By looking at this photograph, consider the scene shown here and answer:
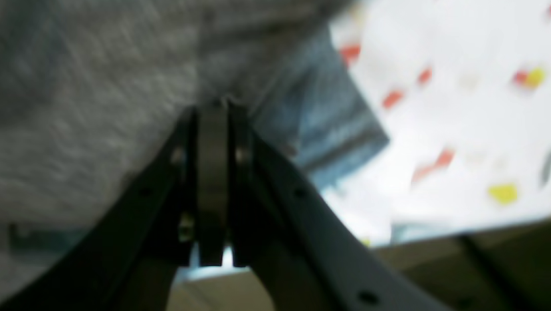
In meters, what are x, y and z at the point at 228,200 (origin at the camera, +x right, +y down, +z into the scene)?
(-0.012, 0.011, 0.090)

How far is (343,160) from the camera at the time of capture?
132mm

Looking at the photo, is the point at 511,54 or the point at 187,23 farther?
the point at 511,54

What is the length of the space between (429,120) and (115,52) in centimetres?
10.9

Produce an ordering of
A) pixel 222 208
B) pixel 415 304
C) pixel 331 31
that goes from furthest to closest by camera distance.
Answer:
pixel 331 31
pixel 222 208
pixel 415 304

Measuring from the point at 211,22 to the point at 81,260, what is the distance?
7.1 cm

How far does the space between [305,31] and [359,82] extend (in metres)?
0.031

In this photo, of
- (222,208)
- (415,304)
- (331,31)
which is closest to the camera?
(415,304)

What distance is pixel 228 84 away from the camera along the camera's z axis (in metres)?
0.108

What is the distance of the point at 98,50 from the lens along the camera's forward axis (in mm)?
98

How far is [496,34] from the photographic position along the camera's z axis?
130mm

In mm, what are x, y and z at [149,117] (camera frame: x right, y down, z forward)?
(-39, -12, 108)

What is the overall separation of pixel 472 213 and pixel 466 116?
0.047 meters

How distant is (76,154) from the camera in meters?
0.109

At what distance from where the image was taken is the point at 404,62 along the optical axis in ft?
0.423

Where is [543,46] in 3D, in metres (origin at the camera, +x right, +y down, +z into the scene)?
(0.087, -0.036, 0.135)

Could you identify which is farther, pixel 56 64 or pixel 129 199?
pixel 56 64

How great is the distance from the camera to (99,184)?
113mm

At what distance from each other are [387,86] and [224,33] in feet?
0.197

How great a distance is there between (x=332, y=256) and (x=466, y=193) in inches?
4.42

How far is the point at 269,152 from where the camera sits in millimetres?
96

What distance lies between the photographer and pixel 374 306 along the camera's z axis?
0.058 metres

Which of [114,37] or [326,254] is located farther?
[114,37]
